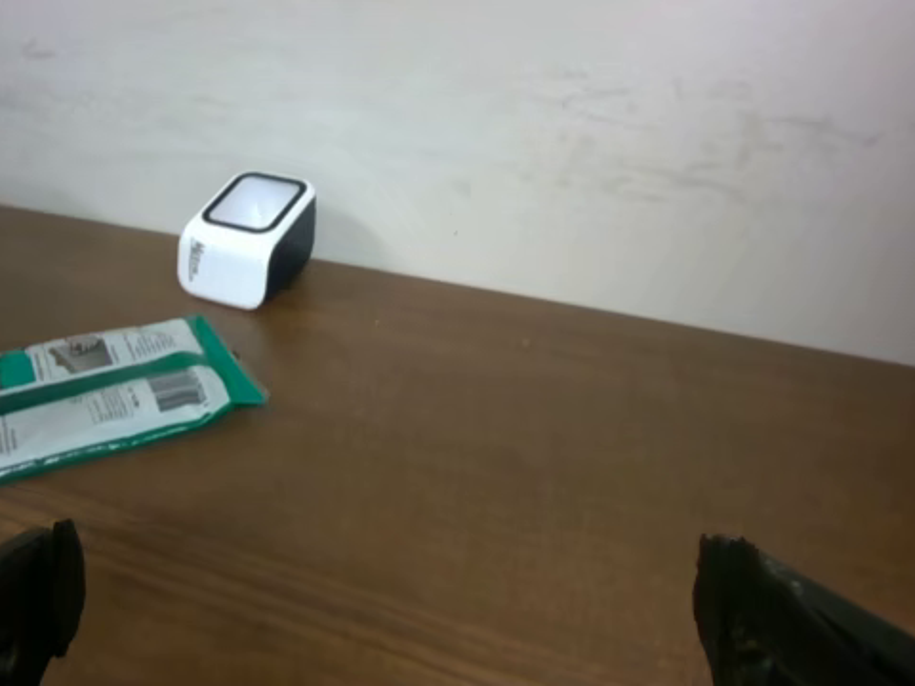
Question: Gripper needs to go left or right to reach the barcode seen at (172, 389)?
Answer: left

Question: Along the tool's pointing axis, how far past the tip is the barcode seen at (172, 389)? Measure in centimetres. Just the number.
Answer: 27.6

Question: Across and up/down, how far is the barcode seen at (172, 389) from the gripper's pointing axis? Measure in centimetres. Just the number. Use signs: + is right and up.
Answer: (-13.1, -12.2)

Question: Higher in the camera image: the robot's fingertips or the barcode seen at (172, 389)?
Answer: the barcode seen at (172, 389)

